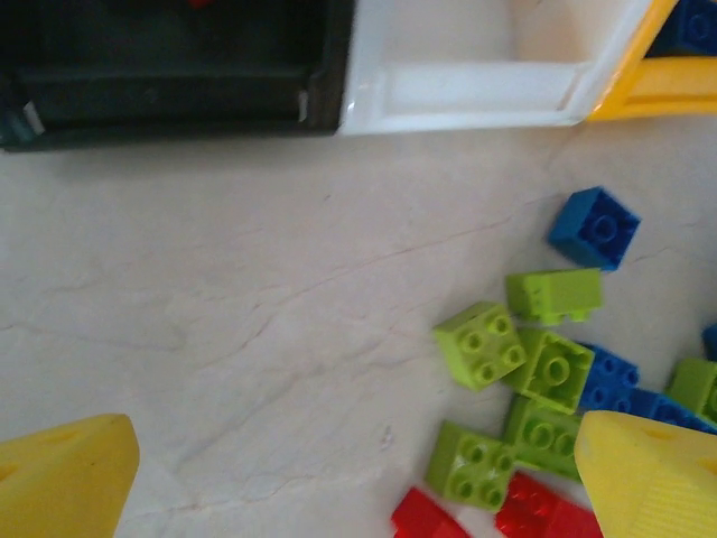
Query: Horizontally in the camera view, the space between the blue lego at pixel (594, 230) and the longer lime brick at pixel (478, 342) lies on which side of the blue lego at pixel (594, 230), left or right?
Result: Left
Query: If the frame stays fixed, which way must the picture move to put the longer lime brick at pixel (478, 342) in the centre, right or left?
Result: Left
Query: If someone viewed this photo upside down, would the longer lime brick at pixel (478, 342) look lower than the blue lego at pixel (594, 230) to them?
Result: No
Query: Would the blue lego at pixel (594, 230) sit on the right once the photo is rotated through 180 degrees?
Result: No
